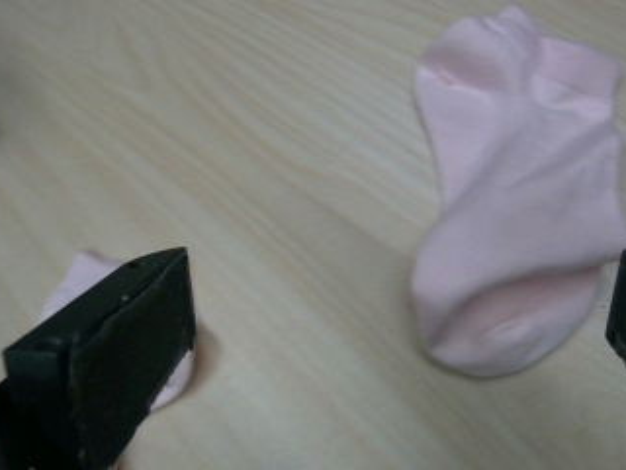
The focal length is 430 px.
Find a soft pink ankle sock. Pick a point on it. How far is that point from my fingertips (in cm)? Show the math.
Where the fingertips would meet: pixel (394, 259), depth ≈ 11.2 cm
Soft pink ankle sock: pixel (515, 87), depth ≈ 20.5 cm
Ahead = object depth - fingertip depth = 20.5 - 11.2 = 9.3 cm
Right of the fingertips ≈ 6.6 cm
Down from the fingertips ≈ -7.8 cm
Distance = √(ahead² + right² + down²) = √(9.3² + 6.6² + (-7.8)²) = 13.8 cm
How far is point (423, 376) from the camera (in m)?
0.174
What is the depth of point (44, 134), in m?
0.261
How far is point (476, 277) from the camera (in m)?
0.182
